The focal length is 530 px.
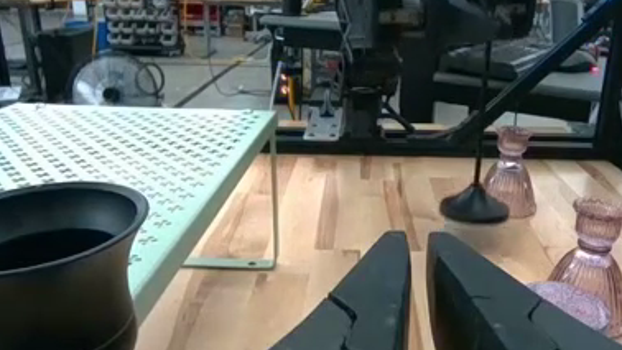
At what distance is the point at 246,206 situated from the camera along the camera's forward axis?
568 millimetres

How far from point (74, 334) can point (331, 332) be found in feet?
0.150

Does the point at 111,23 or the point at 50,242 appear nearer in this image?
the point at 50,242

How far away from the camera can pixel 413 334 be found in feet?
1.231

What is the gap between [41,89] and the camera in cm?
355.8

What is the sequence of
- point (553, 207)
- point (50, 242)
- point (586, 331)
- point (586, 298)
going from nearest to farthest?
point (586, 331) < point (50, 242) < point (586, 298) < point (553, 207)

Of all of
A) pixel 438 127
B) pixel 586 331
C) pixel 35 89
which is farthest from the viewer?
pixel 35 89

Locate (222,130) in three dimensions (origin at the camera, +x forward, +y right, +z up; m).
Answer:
(0.390, -0.062, 0.032)

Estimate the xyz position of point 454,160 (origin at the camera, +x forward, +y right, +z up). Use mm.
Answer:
(691, 192, 20)

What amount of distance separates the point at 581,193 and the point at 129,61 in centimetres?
347.7

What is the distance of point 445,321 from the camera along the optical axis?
8.7 cm

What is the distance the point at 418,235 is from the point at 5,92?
363.7cm

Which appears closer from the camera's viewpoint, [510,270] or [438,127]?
[510,270]

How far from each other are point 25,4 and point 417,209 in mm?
3544

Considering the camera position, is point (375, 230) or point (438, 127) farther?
point (438, 127)

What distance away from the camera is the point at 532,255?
0.483m

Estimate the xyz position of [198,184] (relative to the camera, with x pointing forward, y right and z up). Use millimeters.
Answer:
(294, -59, -5)

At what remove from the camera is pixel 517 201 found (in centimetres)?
56.2

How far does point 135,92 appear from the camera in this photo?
3.461 meters

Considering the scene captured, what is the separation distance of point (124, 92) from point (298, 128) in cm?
296.3

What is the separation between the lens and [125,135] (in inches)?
14.86

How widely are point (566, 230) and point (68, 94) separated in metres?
3.534

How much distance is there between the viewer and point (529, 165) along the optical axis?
696mm
